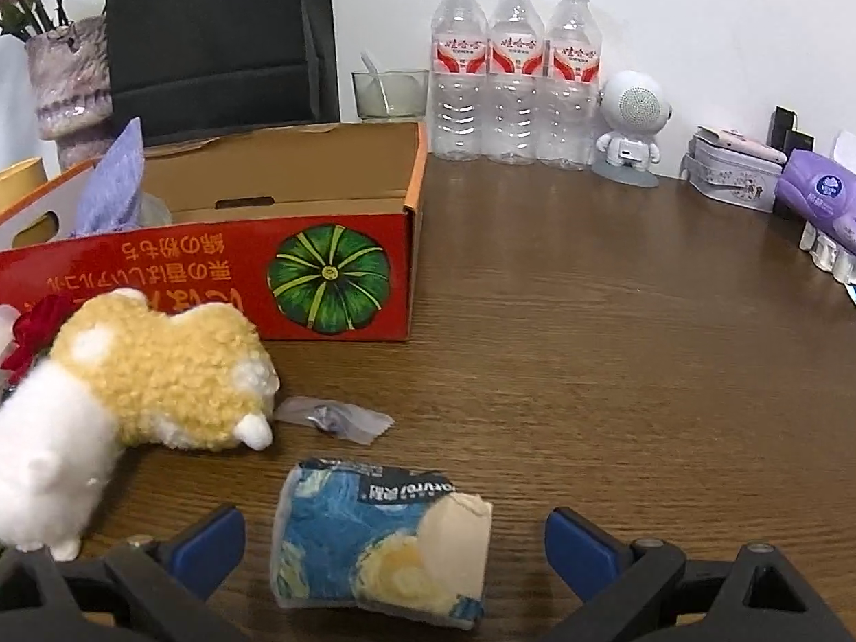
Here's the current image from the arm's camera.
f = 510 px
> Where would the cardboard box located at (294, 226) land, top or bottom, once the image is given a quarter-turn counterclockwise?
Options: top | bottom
bottom
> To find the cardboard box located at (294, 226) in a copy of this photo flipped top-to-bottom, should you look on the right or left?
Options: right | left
left
